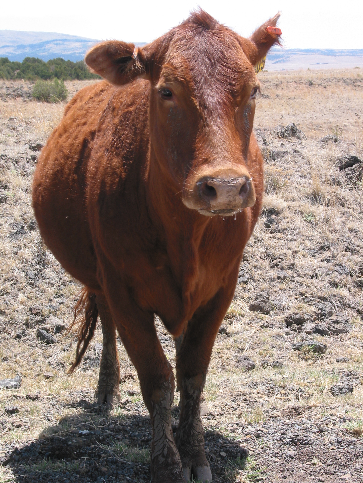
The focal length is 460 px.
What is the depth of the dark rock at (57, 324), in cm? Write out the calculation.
Endpoints: (49, 316), (63, 329)
Physical size ≈ 24.1 cm
Size in the image = √((63 - 49)² + (329 - 316)²) = 19 px
Distance = focal length · physical size / size in the image = 460 · 24.1 / 19 = 583.5 cm
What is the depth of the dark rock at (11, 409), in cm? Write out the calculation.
Endpoints: (4, 409), (19, 409)
Physical size ≈ 12.7 cm
Size in the image = 19 - 4 = 15 px
Distance = focal length · physical size / size in the image = 460 · 12.7 / 15 = 389.5 cm
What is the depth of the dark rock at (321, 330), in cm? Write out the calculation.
Endpoints: (313, 328), (329, 333)
Physical size ≈ 21.1 cm
Size in the image = √((329 - 313)² + (333 - 328)²) = 17 px
Distance = focal length · physical size / size in the image = 460 · 21.1 / 17 = 570.9 cm
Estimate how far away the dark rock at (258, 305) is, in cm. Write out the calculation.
Endpoints: (261, 292), (261, 312)
Physical size ≈ 27.4 cm
Size in the image = 312 - 292 = 20 px
Distance = focal length · physical size / size in the image = 460 · 27.4 / 20 = 630.2 cm
